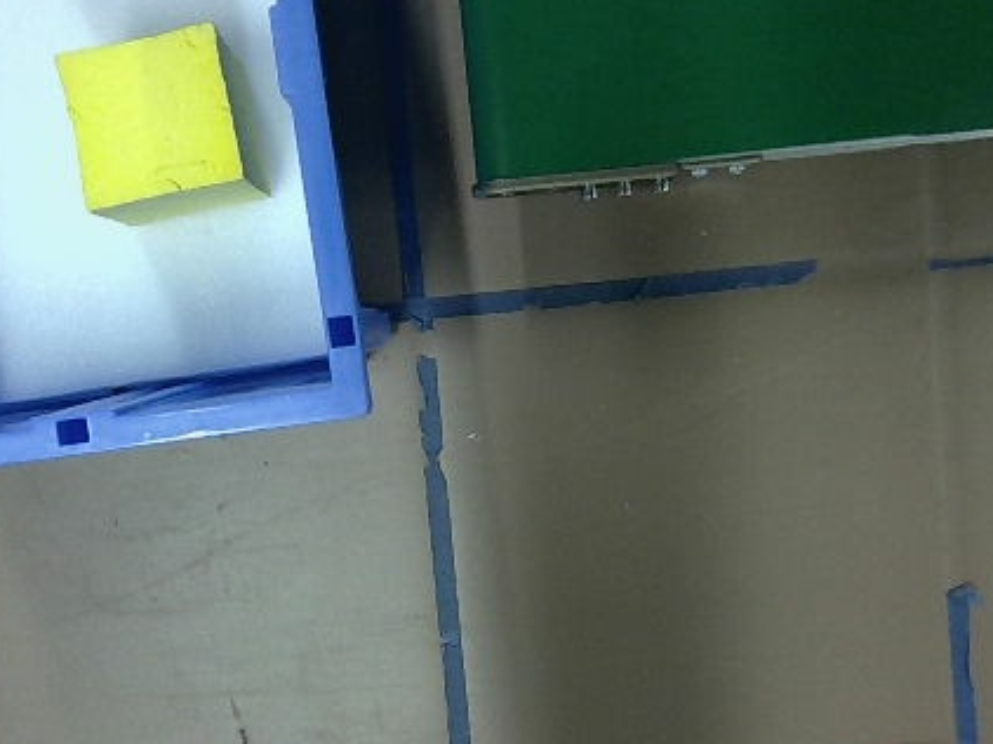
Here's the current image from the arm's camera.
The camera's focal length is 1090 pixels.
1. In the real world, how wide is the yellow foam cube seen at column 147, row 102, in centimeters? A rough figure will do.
6
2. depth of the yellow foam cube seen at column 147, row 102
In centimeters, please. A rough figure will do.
41
